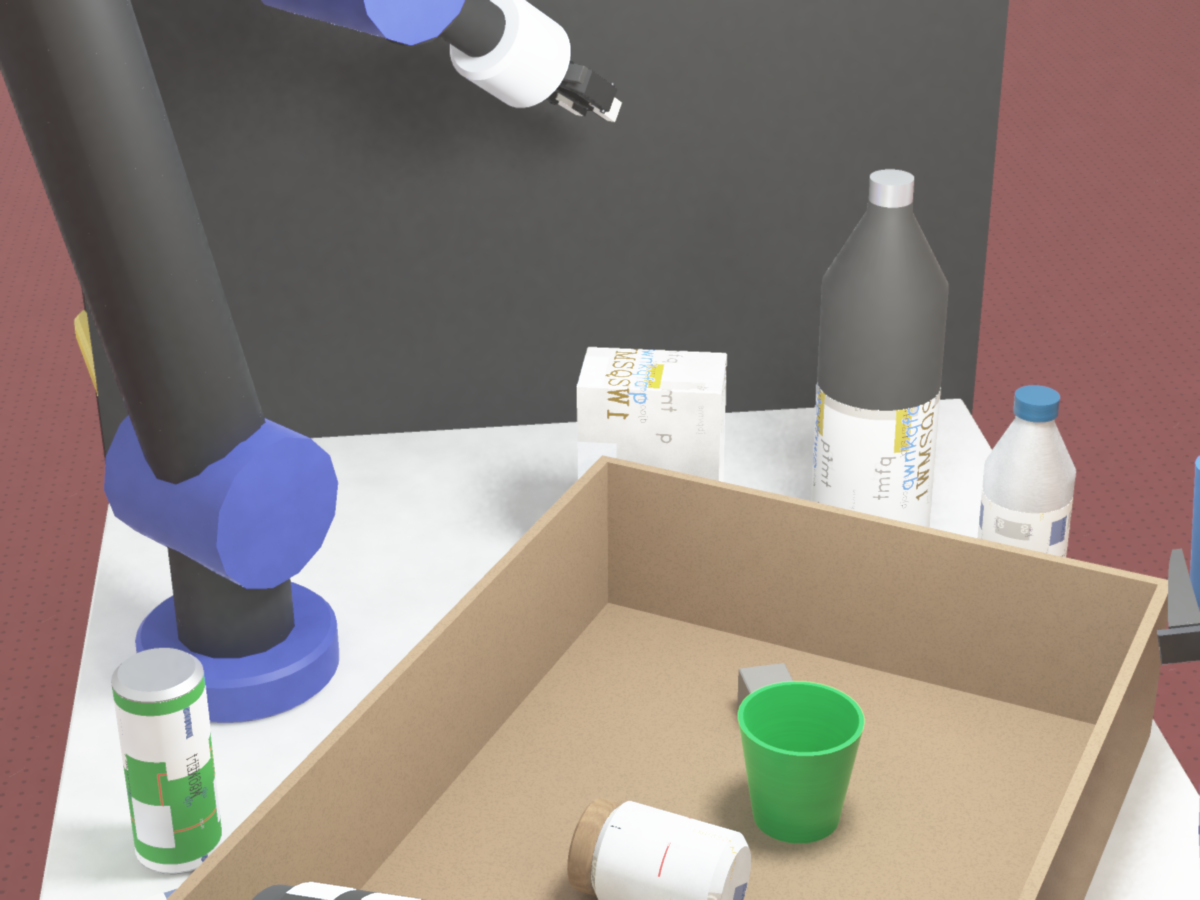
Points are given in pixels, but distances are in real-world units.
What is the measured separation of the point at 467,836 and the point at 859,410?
0.412 m

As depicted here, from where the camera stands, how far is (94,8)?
114.0 centimetres

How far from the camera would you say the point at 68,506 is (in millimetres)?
3055

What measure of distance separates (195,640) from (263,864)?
0.303 m

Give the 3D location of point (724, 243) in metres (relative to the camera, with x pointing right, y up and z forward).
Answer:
(0.102, 0.170, 1.712)

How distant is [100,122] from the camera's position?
117.2 cm

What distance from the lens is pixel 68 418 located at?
129.94 inches

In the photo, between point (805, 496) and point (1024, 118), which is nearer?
point (805, 496)

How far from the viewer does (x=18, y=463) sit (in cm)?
317.1

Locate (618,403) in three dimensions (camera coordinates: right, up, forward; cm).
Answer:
(1.3, 3.3, 146.5)

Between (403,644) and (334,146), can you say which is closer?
(403,644)

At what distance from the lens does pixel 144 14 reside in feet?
5.140

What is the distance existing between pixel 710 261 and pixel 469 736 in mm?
536

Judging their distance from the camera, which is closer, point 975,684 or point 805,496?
point 975,684

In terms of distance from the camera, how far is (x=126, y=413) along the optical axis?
5.645 feet

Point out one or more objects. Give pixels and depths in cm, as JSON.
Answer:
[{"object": "can", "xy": [167, 759], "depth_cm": 121.6}, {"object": "cup", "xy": [799, 780], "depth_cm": 124.5}]

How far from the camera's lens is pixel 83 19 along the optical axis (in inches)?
44.80

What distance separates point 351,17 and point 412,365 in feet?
1.545
